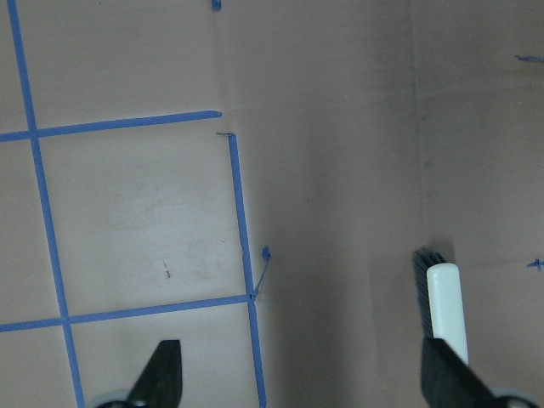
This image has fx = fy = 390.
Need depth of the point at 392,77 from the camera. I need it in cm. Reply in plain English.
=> The camera sees the point at 392,77 at a depth of 49.7 cm.
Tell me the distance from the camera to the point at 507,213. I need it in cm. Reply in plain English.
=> The distance between the lens and the point at 507,213 is 52.2 cm.
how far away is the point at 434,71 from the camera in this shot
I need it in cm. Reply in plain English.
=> The point at 434,71 is at a depth of 49.9 cm.
